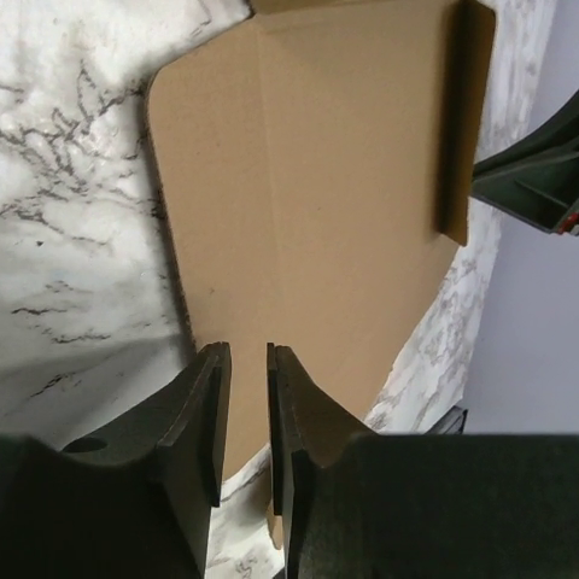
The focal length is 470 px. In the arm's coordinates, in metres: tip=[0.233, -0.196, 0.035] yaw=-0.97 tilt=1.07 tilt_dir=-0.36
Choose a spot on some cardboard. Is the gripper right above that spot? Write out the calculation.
Cardboard: at (315, 132)
Spot straight below the gripper: (194, 338)
Gap right in the image ≈ 0.075 m
Gap up in the image ≈ 0.066 m
Image right, in the arm's axes = (cos(yaw), sin(yaw)) = (cos(-0.97), sin(-0.97)) = (0.565, -0.825)
Image up, in the arm's axes = (-sin(yaw), cos(yaw)) = (0.825, 0.565)
Move = gap right × image right + gap up × image up = 0.075 × (0.565, -0.825) + 0.066 × (0.825, 0.565) = (0.097, -0.025) m
Target = tip + move = (0.233, -0.196) + (0.097, -0.025) = (0.330, -0.221) m
Length of the move = √(0.097² + (-0.025)²) = 0.100 m
Lined up (within 0.02 m)? 0.100 ≥ 0.02, so no
